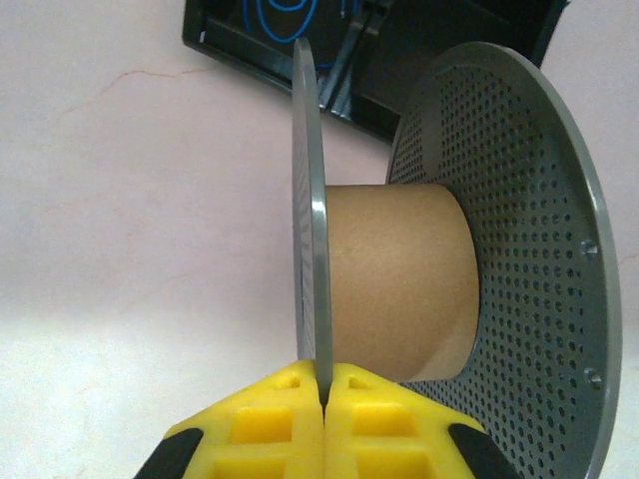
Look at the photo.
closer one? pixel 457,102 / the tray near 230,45 The nearer one is pixel 457,102.
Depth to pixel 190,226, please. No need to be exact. Around 30 cm.
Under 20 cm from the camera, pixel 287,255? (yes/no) no
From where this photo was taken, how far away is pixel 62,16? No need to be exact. That's 31 cm.
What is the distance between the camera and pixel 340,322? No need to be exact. Around 14 cm.
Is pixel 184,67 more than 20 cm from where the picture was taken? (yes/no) yes
